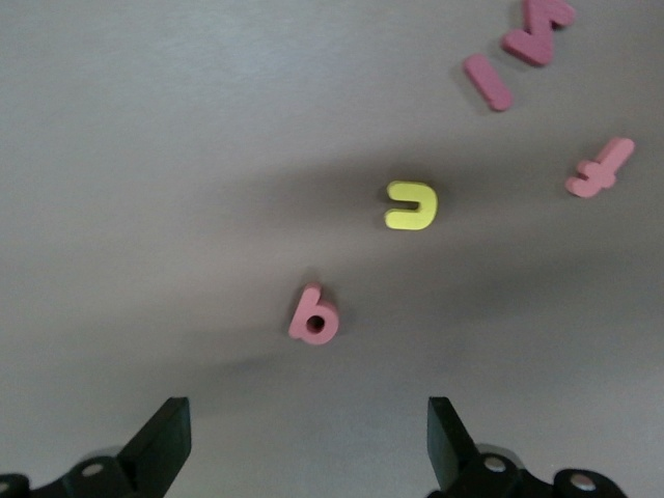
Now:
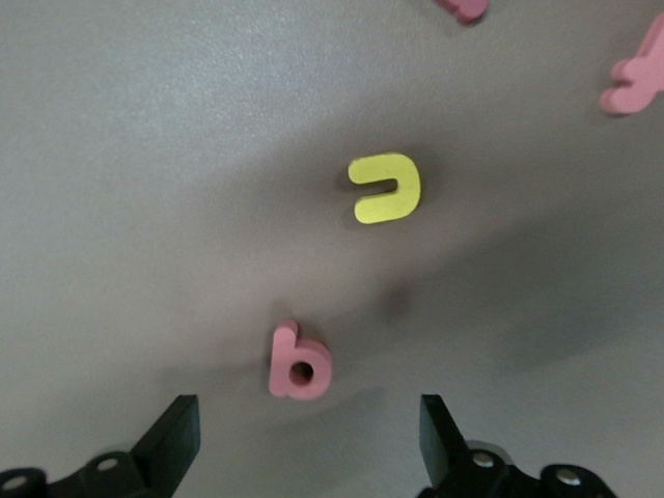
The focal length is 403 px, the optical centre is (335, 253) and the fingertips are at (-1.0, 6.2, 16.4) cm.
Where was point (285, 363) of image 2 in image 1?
[306, 315]
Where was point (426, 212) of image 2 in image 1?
[436, 229]
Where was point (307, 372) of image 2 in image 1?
[318, 324]
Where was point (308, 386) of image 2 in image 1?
[318, 334]
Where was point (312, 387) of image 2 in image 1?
[321, 336]
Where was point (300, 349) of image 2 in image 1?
[319, 306]
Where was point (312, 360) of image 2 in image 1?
[326, 316]
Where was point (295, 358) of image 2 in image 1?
[314, 312]
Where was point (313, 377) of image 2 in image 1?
[324, 328]
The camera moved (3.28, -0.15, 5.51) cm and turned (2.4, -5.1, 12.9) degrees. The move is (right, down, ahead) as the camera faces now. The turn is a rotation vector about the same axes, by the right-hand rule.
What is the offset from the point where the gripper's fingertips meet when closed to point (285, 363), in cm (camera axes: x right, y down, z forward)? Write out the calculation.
Match in image 1: (306, 315)
Lens distortion: small
Corrected for the turn = (306, 315) rotated by (-2.4, 5.1, -12.9) degrees = (358, 333)
Shift in x = 358 - 285 = 73 px
Pixels from centre = 358 - 335 = 23 px
Depth = (focal length * move right - pixels from centre * move ahead) / shift = (403 * 3.28 - 23 * 5.51) / 73 = (1321.84 - 126.73) / 73 = 1195.11 / 73 = 16.4 cm
Right of the camera = (x - centre x) * depth / focal length = (285 - 335) * 16.4 / 403 = -2.0 cm
Down from the camera = (y - centre y) * depth / focal length = (363 - 253) * 16.4 / 403 = 4.5 cm
Offset = (right, down, depth) - fingertips = (-2.0, 4.5, 16.4) - (-1.0, 6.2, 16.4) = (-1.0, -1.7, 0.0) cm
Between the fingers? maybe
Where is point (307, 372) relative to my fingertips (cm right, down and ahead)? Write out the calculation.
Match in image 1: (318, 324)
Lens distortion: small
Corrected for the turn = (318, 324) rotated by (-2.4, 5.1, -12.9) degrees = (372, 340)
Shift in x = 372 - 307 = 65 px
Pixels from centre = 372 - 335 = 37 px
Depth = (focal length * move right - pixels from centre * move ahead) / shift = (403 * 3.28 - 37 * 5.51) / 65 = (1321.84 - 203.87) / 65 = 1117.97 / 65 = 17.2 cm
Right of the camera = (x - centre x) * depth / focal length = (307 - 335) * 17.2 / 403 = -1.2 cm
Down from the camera = (y - centre y) * depth / focal length = (372 - 253) * 17.2 / 403 = 5.1 cm
Offset = (right, down, depth) - fingertips = (-1.2, 5.1, 17.2) - (-1.0, 6.2, 16.4) = (-0.2, -1.1, 0.8) cm
Between the fingers? maybe
